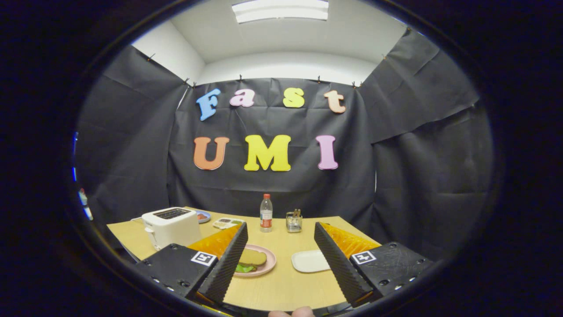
Depth reading at the white tray seen at [309, 260] in inches?
14.0 inches
Tell me the distance from the viewpoint to the blue dish seen at [203, 216]. Report lengths in inches.
27.8 inches
Kindly provide the distance between the white tray seen at [309, 260] and the blue dish seen at [203, 216]. Report lengths in inches.
27.1 inches
Between the pink plate seen at [269, 263] and the divided tray seen at [227, 223], how far is it in inches?
17.6 inches
What's the camera's distance to the divided tray seen at [227, 223] in inches?
26.8 inches
Estimate the distance that separates the surface at [207, 187] and the surface at [253, 137]. Report lengths in inches.
23.1 inches
